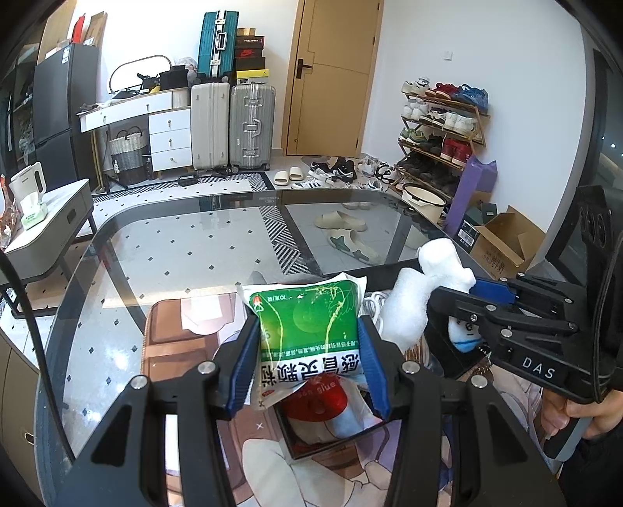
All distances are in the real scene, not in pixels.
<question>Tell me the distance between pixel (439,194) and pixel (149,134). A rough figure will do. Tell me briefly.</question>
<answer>roughly 2.1 meters</answer>
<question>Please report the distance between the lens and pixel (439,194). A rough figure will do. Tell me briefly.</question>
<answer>Approximately 1.4 meters.</answer>
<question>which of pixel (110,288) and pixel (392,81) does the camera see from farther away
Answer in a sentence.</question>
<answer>Pixel (392,81) is the farther one.</answer>
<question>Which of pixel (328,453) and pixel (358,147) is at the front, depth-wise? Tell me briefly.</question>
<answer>pixel (328,453)</answer>
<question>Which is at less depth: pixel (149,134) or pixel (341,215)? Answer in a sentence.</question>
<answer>Pretty sure it's pixel (341,215).</answer>
